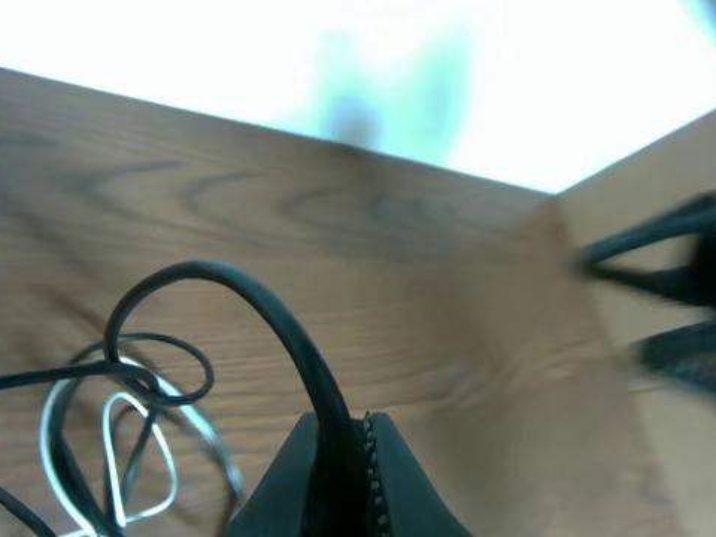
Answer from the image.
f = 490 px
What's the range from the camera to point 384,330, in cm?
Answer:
55.5 cm
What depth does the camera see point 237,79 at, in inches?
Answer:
18.6 in
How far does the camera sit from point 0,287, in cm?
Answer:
32.9 cm
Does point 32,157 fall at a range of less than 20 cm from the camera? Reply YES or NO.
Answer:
NO
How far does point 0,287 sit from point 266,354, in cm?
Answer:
21.3 cm
